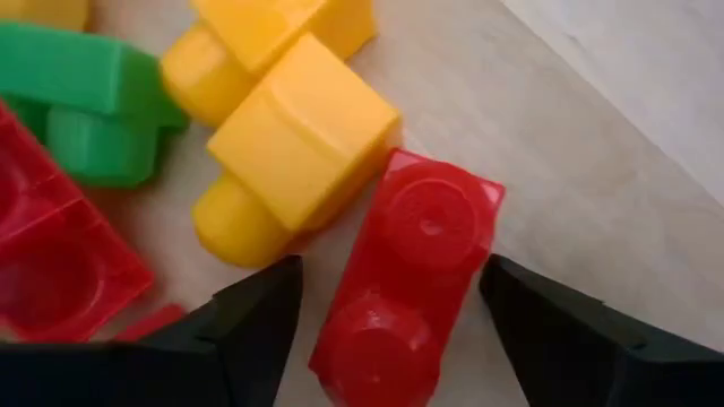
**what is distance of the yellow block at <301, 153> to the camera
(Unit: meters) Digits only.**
0.080

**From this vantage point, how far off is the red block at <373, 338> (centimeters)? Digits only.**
7.1

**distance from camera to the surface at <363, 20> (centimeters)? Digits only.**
9.9

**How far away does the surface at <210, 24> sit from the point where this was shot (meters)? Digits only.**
0.085

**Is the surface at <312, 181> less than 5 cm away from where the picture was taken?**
no

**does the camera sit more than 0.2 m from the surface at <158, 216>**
no

